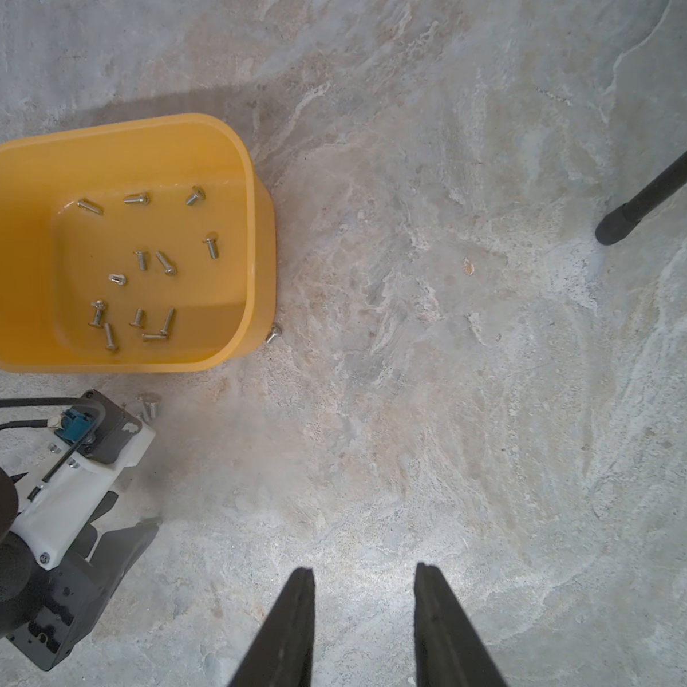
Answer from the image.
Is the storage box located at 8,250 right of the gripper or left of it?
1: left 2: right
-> 1
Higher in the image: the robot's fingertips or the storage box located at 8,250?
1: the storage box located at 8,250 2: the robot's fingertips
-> 1
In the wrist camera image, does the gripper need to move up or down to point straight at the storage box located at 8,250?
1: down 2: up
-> 2
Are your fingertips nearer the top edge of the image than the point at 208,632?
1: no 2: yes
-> 2
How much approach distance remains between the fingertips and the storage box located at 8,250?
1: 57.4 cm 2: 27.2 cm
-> 2
